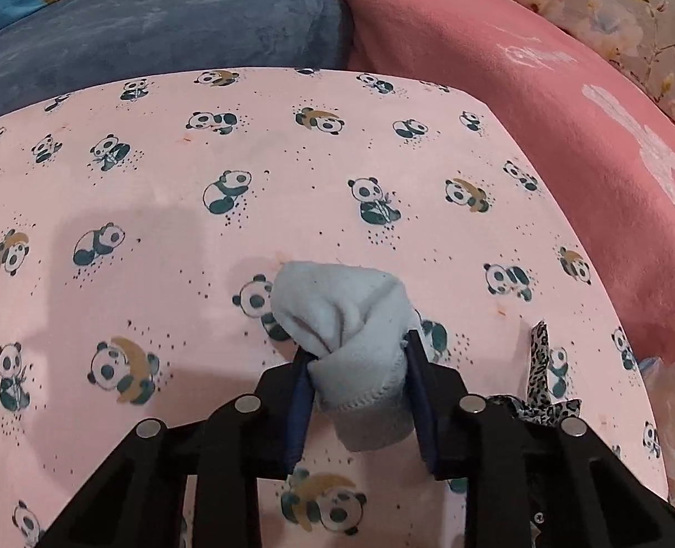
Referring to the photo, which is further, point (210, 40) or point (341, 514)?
point (210, 40)

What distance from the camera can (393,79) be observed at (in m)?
0.282

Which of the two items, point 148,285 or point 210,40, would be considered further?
point 210,40

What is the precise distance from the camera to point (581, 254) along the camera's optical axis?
219mm

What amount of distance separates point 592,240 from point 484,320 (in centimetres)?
28.1

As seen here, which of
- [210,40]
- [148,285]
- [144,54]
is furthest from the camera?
[210,40]

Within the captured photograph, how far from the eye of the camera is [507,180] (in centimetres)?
23.8

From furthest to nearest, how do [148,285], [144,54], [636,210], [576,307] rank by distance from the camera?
[144,54] → [636,210] → [576,307] → [148,285]

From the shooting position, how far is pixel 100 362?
0.401ft

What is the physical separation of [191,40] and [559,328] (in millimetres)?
501

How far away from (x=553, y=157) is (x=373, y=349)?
1.204ft

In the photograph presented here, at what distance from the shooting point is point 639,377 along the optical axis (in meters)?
0.173

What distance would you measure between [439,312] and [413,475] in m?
0.083

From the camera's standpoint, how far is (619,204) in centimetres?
28.1

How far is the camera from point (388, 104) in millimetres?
253

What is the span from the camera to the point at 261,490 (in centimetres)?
11.4

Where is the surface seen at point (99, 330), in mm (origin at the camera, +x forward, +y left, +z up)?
(129, 111, -28)

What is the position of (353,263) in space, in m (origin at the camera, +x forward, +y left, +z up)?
(0.173, -0.008, 0.005)

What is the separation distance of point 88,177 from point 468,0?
23.78 inches

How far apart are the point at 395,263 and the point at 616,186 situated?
0.308 meters

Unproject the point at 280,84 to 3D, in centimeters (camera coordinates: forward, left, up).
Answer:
(23.8, 4.8, 14.9)

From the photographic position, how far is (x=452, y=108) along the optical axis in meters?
0.276

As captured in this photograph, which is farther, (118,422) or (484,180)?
(484,180)
